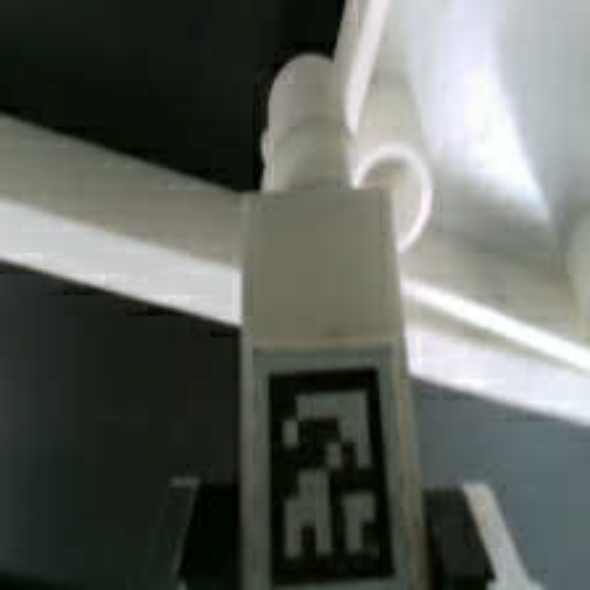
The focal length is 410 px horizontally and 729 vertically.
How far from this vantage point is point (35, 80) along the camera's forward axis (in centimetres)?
17.8

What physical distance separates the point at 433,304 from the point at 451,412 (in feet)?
0.310

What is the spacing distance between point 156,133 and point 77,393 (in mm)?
138

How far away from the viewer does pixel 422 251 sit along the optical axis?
7.43 inches

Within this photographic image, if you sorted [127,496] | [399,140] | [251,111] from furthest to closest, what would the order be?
[127,496] > [251,111] > [399,140]

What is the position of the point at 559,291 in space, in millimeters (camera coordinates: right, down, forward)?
(128, 0, 206)

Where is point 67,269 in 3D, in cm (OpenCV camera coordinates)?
(-10.1, -0.5, 18.1)

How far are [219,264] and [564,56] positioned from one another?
0.146m

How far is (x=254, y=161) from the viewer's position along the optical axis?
191 mm

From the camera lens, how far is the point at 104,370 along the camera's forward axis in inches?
10.20

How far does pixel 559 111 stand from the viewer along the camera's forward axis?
171mm

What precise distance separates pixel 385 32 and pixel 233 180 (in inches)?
3.09

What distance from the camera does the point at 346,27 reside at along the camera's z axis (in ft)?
0.503

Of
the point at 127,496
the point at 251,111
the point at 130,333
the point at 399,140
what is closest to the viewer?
the point at 399,140

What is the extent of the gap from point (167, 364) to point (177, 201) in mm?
86

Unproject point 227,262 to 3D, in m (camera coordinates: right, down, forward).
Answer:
(-0.031, -0.007, 0.182)

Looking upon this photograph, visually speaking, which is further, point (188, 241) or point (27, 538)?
point (27, 538)

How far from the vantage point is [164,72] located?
0.174 meters

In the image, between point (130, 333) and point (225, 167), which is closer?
point (225, 167)

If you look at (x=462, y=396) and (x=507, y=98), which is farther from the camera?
(x=462, y=396)

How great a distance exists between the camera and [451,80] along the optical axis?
0.166 meters

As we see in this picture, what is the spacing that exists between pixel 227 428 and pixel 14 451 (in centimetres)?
16.0

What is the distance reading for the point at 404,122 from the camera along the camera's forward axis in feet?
0.525
